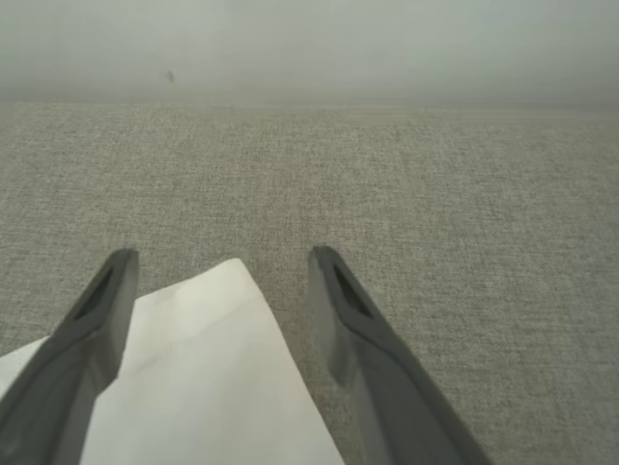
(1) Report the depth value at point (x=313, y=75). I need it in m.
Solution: 0.301 m, roughly.
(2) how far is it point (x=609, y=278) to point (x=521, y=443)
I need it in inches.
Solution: Roughly 3.2 in.
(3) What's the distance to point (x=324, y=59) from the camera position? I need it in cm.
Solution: About 29.0 cm.
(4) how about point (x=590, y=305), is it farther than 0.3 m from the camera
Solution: No.
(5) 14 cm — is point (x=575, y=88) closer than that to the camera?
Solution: No.
